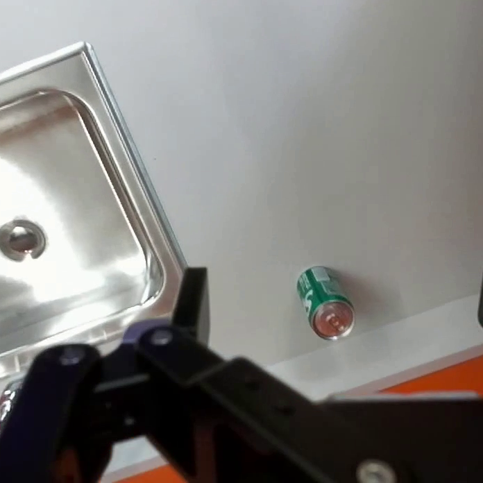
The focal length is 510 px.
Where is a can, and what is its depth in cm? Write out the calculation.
Pixel: (326, 303)
Endpoints: (305, 310), (345, 295)
Apparent size = sqrt((345 - 305)^2 + (310 - 295)^2) = 43 px
Actual size: about 5.1 cm
Depth = focal length * actual size / apparent size = 510 * 5.1 / 43 = 60.5 cm
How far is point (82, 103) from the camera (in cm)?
60.5
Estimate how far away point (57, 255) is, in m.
0.763
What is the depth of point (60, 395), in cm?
9.4
